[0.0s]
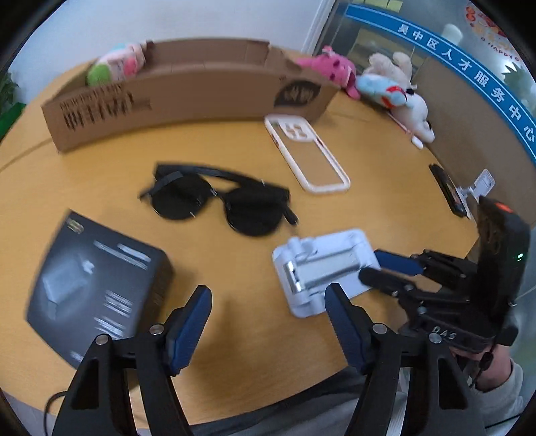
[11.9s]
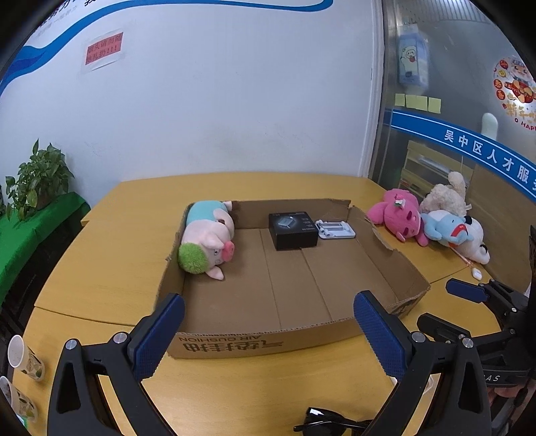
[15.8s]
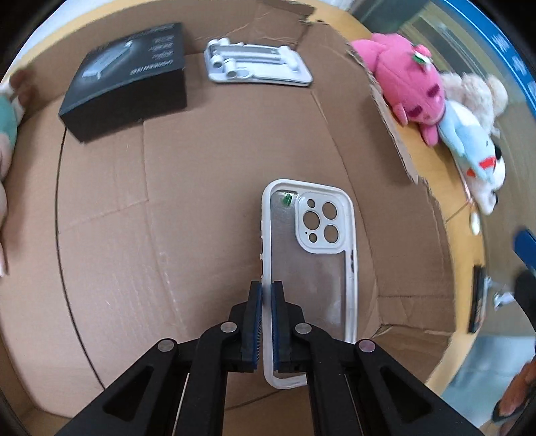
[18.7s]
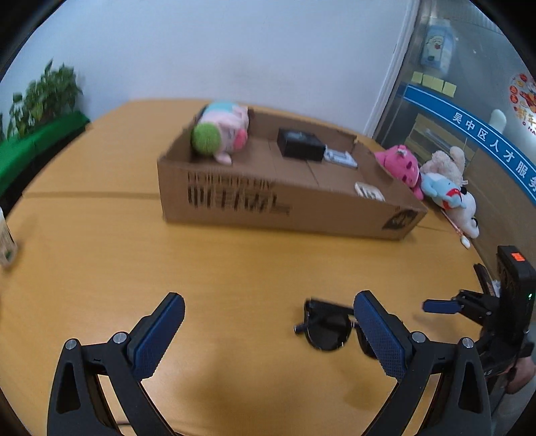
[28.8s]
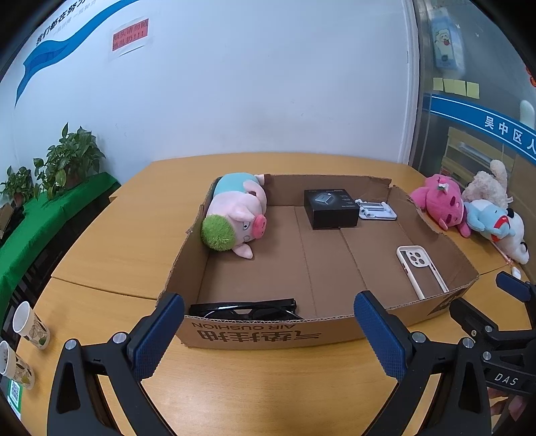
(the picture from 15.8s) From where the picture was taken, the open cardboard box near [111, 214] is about 11.3 cm away.
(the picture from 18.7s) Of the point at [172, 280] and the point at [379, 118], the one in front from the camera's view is the point at [172, 280].
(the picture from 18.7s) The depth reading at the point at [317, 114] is 94.1 cm.
